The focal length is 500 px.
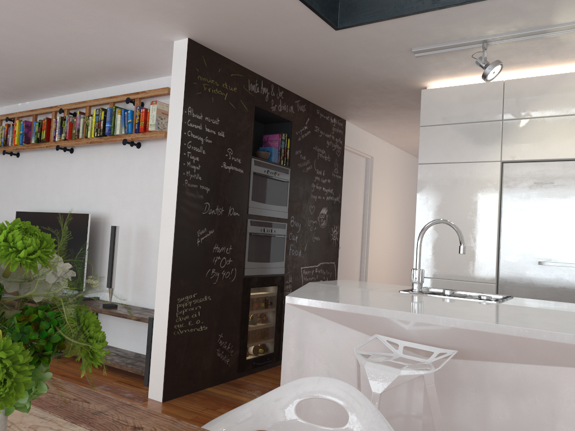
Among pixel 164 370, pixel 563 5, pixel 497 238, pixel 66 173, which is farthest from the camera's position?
pixel 66 173

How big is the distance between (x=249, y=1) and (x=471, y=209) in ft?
7.29

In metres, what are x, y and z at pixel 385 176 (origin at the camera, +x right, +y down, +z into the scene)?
(1.29, -0.51, 6.54)

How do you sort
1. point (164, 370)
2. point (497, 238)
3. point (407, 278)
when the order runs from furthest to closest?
point (407, 278) > point (497, 238) > point (164, 370)

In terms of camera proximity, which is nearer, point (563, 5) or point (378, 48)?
point (563, 5)

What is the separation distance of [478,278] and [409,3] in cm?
204

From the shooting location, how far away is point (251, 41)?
347cm

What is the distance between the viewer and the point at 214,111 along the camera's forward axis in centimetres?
371

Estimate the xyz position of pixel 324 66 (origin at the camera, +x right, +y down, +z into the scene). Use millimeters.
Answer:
(291, -1160, 3875)

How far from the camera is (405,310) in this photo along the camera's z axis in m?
2.10

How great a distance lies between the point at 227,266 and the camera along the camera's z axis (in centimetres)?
388

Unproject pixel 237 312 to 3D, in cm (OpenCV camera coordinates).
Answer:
(-40, 78, 400)

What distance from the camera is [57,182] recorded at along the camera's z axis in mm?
5136

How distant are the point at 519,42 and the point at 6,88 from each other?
4.74 meters

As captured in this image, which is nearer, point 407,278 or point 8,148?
point 8,148

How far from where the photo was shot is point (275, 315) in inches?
175

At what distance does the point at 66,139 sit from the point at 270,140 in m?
2.00

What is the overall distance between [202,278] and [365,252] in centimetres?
296

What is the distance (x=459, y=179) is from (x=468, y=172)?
85 millimetres

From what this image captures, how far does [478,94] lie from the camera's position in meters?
3.85

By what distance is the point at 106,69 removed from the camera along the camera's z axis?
4.26m

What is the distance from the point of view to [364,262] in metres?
6.14
